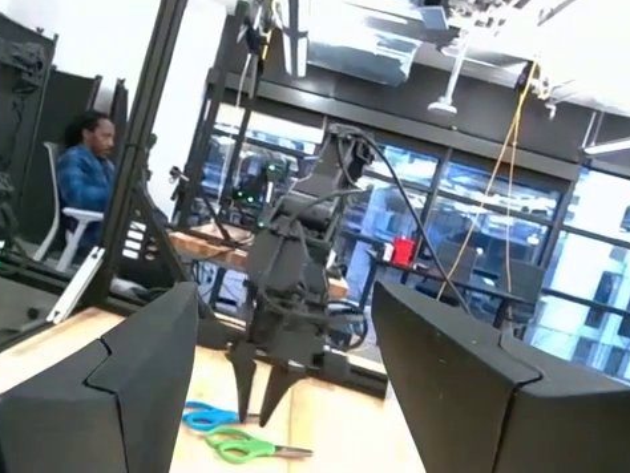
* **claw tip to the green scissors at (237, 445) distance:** 427 mm
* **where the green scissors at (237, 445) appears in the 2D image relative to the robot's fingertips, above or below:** below
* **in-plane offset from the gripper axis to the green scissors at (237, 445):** left by 31 mm, down by 332 mm
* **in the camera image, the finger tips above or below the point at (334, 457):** above
